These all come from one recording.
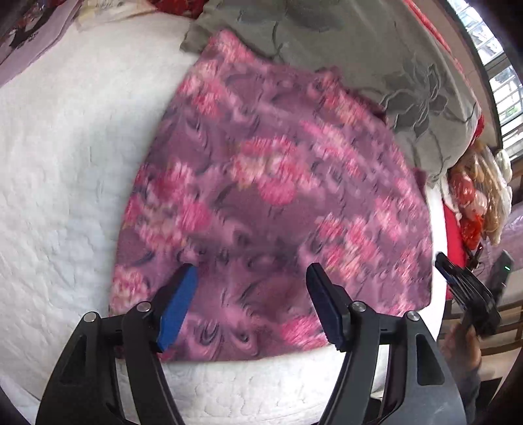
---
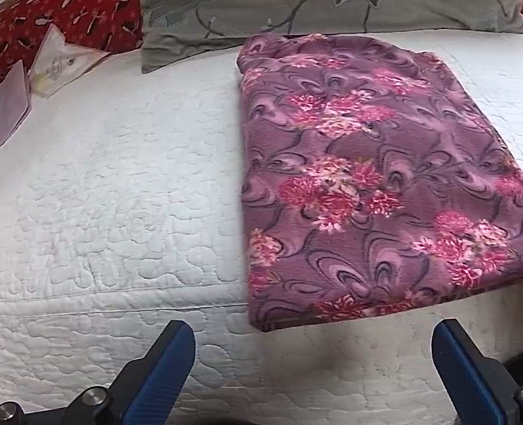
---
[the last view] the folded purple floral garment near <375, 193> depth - 0.232 metres
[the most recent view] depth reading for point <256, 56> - 0.373 metres
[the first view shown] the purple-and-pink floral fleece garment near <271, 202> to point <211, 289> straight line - 0.069 metres
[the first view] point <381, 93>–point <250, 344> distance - 0.347 metres
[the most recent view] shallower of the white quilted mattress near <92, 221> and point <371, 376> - point <371, 376>
